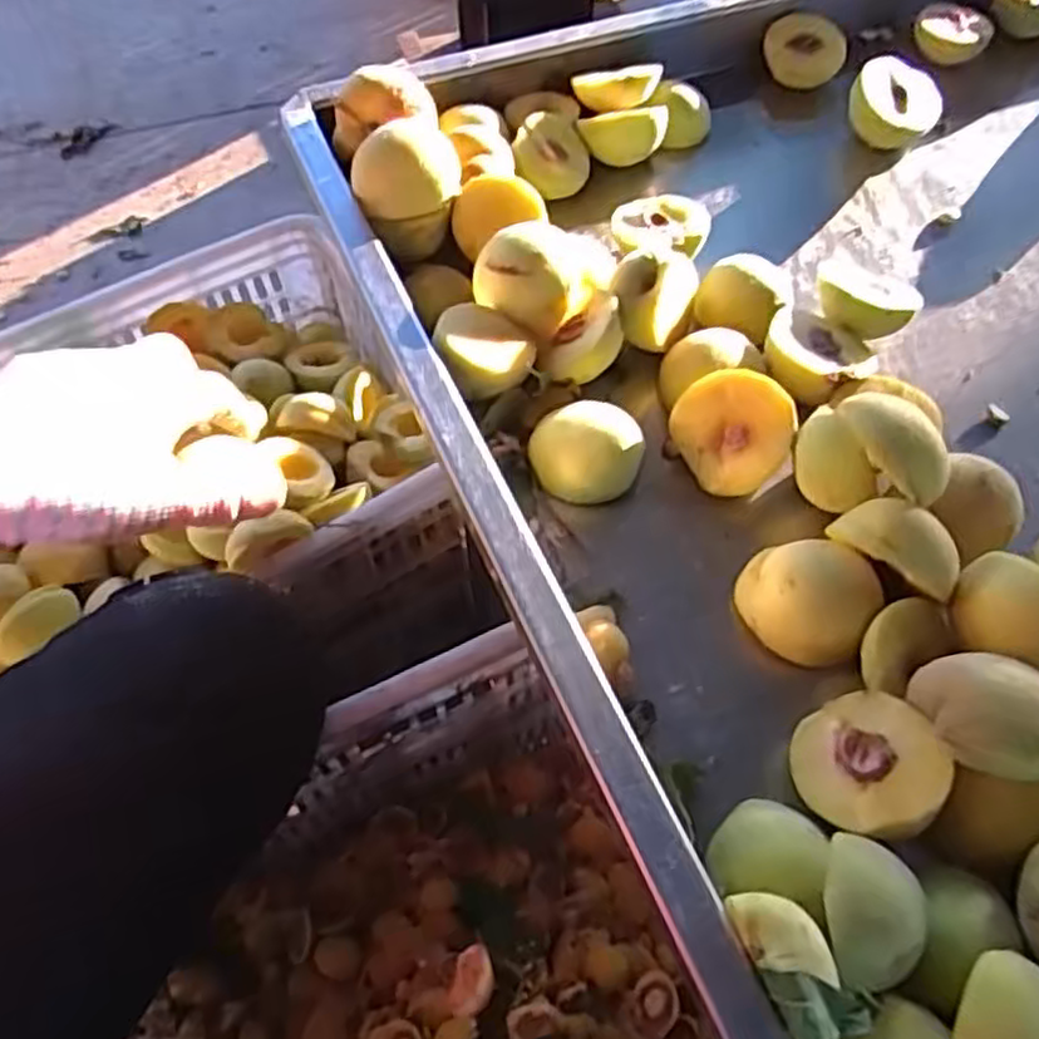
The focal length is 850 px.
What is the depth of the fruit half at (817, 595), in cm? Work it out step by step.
Edge pixels: (734, 603), (884, 603)
True span ≈ 7.4 cm
Apparent span = 884 - 734 = 150 px
Distance = focal length × true span / apparent span = 850 × 7.4 / 150 = 41.9 cm
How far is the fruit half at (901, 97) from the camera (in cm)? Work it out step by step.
Edge pixels: (847, 103), (943, 103)
True span ≈ 7.2 cm
Apparent span = 943 - 847 = 96 px
Distance = focal length × true span / apparent span = 850 × 7.2 / 96 = 63.8 cm
